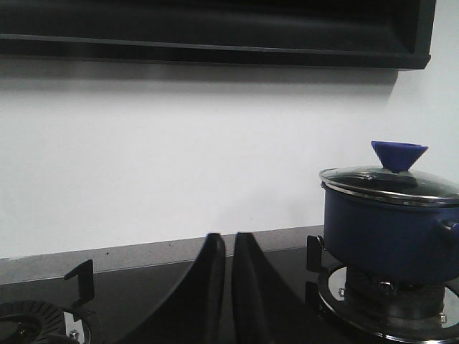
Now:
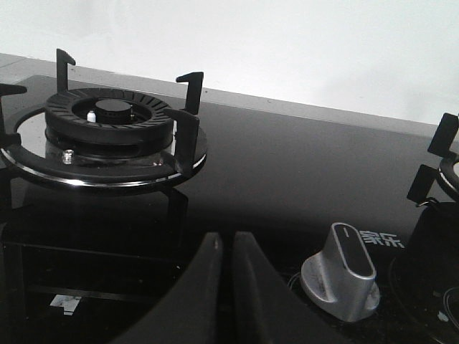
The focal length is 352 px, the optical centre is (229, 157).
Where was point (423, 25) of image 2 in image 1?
[280, 152]
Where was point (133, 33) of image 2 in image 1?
[24, 217]
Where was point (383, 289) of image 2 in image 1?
out of view
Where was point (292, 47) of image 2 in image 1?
[181, 192]
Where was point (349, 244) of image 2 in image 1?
out of view
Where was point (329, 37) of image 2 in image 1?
[209, 177]
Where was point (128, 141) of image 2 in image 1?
out of view
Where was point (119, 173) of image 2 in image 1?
out of view
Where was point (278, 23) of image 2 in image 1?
[163, 176]
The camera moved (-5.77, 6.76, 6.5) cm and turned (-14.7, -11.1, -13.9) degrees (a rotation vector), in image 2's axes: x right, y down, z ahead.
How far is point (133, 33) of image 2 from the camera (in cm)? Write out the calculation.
In image 1: (24, 217)
Lens distortion: small
Without the rotation = (24, 217) rotated by (14.7, 11.1, 13.9) degrees = (109, 86)
Parallax in y = 86 − 33 = 53 px
Pixels from centre = 86 − 157 = -71 px
Depth = (focal length × move down − pixels from centre × move ahead) / parallax = (352 × 6.76 − (-71) × 6.5) / 53 = (2379.52 − (-461.5)) / 53 = 2841.02 / 53 = 53.6 cm
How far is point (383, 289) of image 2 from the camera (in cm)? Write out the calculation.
In image 1: out of view, so can't triangulate
Depth ≈ 21.0 cm
